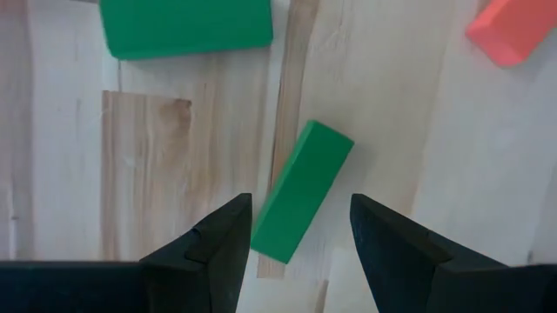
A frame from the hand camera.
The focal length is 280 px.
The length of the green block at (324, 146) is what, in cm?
Roughly 7.5 cm.
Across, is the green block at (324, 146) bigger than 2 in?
No.
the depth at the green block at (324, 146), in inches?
Roughly 5.7 in.
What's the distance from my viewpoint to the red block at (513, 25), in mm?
Roughly 145 mm.
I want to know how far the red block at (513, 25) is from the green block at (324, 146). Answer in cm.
Roughly 11.7 cm.
